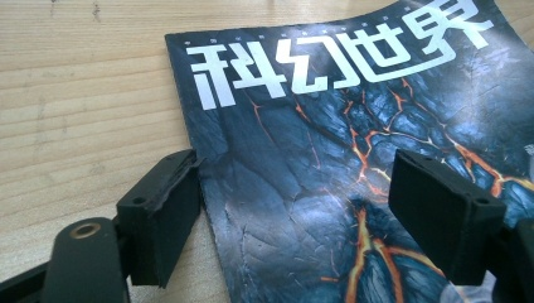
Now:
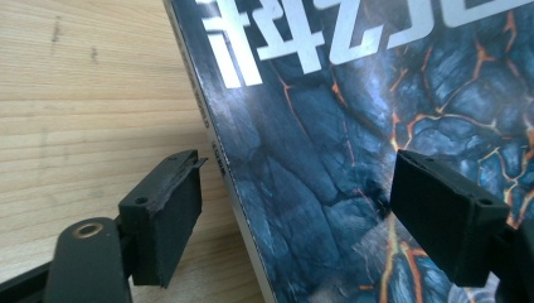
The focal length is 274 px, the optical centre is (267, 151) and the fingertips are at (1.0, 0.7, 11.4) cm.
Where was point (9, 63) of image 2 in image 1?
[7, 30]
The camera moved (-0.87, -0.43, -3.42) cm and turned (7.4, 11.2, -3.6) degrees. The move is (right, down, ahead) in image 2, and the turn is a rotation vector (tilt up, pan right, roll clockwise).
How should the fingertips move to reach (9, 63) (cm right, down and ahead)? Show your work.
Same point in image 1: (7, 30)
Lens distortion: small
Corrected for the turn = (7, 30) rotated by (-7.4, -11.2, 3.6) degrees = (-88, 27)
Parallax in x = -88 - 9 = -97 px
Pixels from centre = -88 - 267 = -355 px
Depth = (focal length * move right - pixels from centre * move ahead) / parallax = (274 * (-0.87) - (-355) * (-3.42)) / (-97) = (-238.38 - 1214.1) / (-97) = -1452.48 / (-97) = 15.0 cm
Right of the camera = (x - centre x) * depth / focal length = (9 - 267) * 15.0 / 274 = -14.1 cm
Down from the camera = (y - centre y) * depth / focal length = (63 - 151) * 15.0 / 274 = -4.8 cm
From the fingertips = (right, down, depth) - fingertips = (-14.1, -4.8, 15.0) - (1.0, 0.7, 11.4) = (-15.1, -5.5, 3.6) cm
Between the fingers? no
